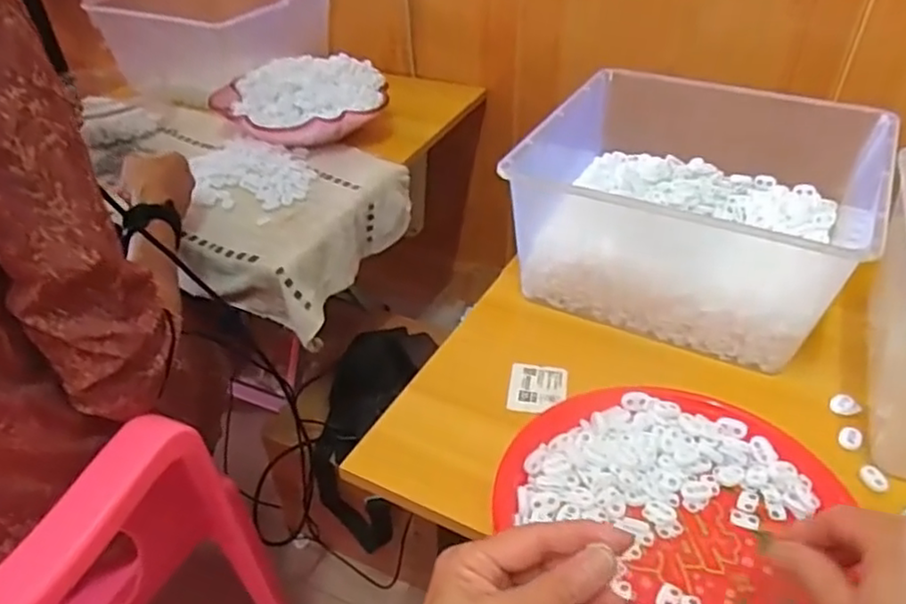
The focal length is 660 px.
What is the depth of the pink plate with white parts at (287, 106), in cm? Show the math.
Opposite edges: (210, 107), (387, 96)
True size ≈ 25.5 cm
Size in the image = √((387 − 210)² + (107 − 96)²) = 177 px
Depth = focal length × true size ÷ size in the image = 660 × 25.5 ÷ 177 = 95.1 cm
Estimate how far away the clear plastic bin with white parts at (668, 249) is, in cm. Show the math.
Opposite edges: (496, 165), (886, 227)
True size ≈ 39.8 cm
Size in the image = √((886 − 496)² + (227 − 165)²) = 395 px
Depth = focal length × true size ÷ size in the image = 660 × 39.8 ÷ 395 = 66.5 cm
